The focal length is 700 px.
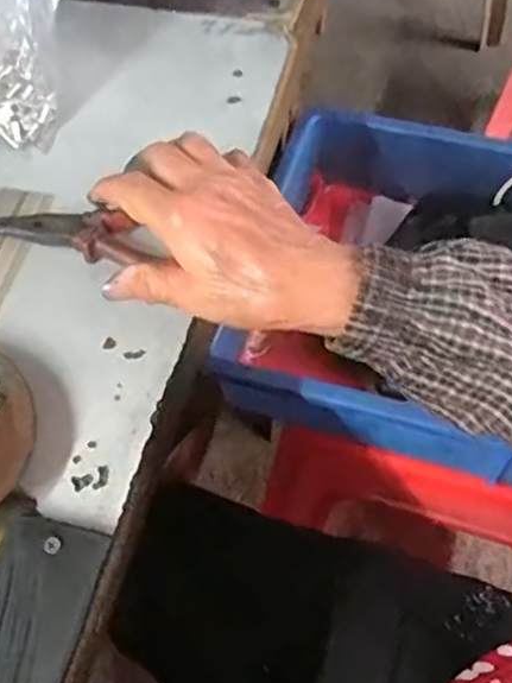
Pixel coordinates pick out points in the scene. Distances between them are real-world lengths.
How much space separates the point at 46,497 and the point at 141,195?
156 mm

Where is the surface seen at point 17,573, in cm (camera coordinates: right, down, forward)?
(-10.6, 10.3, 29.6)

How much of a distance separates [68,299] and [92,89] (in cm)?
18.9

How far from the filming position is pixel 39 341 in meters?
0.386

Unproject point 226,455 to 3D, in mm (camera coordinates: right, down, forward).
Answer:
(-48, 178, 1061)

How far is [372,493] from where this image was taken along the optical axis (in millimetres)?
571

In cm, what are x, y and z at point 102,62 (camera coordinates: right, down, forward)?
(-11.5, -20.4, 52.6)

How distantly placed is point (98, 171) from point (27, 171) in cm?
4.7

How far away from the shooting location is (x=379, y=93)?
1.674 m

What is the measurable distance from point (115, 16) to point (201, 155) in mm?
264

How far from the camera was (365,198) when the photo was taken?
671 mm

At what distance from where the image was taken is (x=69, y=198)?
448mm

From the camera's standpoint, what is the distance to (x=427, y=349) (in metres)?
0.326

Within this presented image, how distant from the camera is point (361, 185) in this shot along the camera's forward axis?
671mm

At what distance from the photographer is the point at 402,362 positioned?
338 mm

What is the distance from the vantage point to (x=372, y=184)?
667 mm
